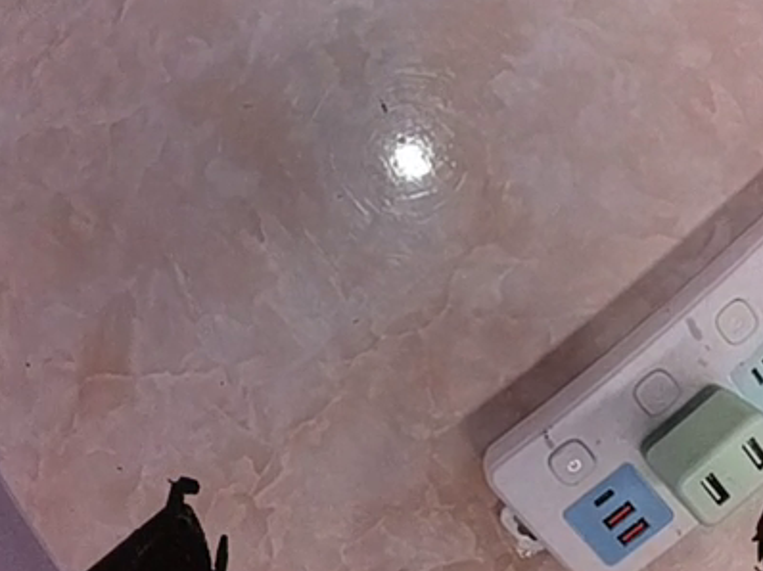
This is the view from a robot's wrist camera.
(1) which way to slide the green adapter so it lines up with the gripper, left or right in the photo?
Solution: left
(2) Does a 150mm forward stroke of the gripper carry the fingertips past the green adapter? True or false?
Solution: True.
